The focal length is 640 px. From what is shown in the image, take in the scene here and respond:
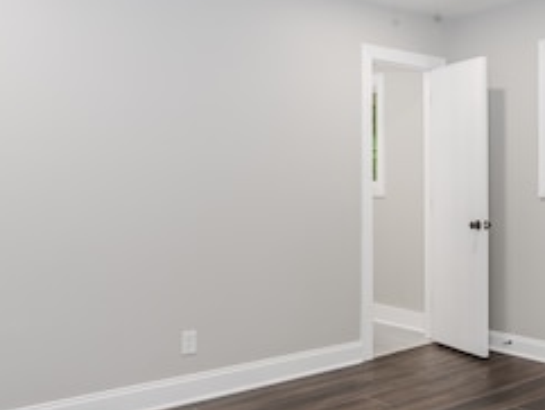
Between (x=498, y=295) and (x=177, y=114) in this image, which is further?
(x=498, y=295)

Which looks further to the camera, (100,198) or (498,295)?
(498,295)

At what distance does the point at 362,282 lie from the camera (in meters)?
4.62

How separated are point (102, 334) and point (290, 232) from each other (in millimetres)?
1283

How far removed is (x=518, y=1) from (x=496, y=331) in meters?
2.51

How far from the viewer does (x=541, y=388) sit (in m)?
3.78

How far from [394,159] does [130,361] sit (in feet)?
9.85

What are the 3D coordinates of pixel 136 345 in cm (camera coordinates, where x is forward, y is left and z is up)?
(388, 71, -78)

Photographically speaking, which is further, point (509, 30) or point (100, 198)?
point (509, 30)

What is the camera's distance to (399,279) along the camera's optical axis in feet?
19.1

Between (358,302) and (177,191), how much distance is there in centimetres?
152

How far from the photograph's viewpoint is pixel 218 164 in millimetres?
4124

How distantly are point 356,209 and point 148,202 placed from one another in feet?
4.82

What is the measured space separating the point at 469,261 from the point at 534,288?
0.52 m

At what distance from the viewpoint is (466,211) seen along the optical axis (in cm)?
466

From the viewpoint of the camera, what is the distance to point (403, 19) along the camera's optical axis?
4886 millimetres

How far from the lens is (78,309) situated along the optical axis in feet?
12.3

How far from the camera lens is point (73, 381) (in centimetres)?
373

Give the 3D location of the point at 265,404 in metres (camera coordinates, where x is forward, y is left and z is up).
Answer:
(3.87, 0.00, -1.16)

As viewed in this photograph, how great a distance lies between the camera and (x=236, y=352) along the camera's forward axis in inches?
164

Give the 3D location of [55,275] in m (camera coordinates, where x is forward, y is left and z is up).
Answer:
(3.68, 1.07, -0.36)
